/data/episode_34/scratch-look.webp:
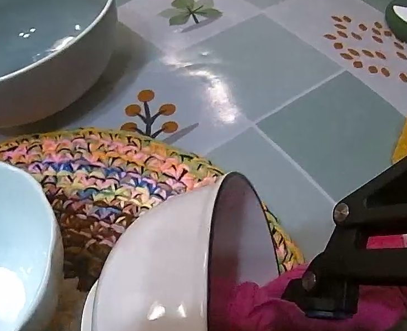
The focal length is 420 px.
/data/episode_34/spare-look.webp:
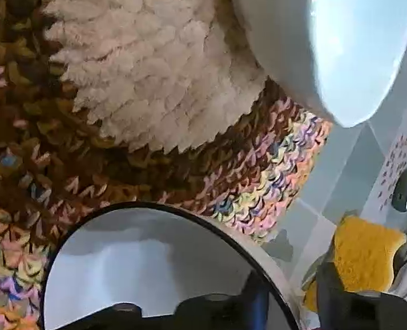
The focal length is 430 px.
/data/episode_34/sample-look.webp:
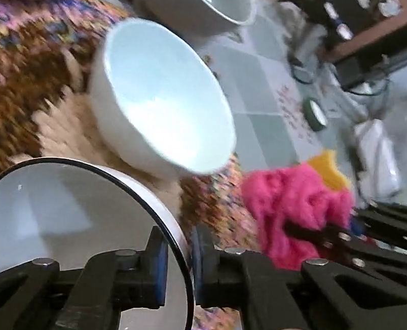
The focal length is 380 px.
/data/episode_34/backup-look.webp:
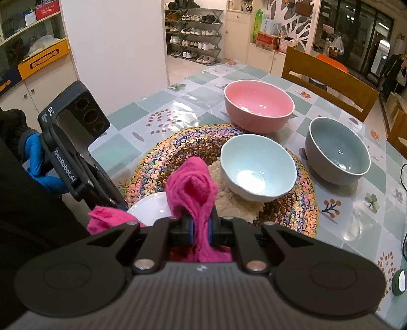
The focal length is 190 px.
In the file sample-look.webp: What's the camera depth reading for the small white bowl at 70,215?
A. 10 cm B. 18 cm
B
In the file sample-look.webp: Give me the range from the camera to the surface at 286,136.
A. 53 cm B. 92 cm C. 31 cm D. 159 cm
A
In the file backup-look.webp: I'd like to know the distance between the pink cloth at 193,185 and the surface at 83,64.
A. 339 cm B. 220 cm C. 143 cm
C
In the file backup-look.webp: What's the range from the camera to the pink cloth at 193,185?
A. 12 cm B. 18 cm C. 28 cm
A
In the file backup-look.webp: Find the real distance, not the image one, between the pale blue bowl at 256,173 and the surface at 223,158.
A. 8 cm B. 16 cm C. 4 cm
A
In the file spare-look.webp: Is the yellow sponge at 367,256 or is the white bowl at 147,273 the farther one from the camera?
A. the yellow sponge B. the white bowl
A
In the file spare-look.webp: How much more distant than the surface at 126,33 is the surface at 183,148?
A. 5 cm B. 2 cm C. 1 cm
A
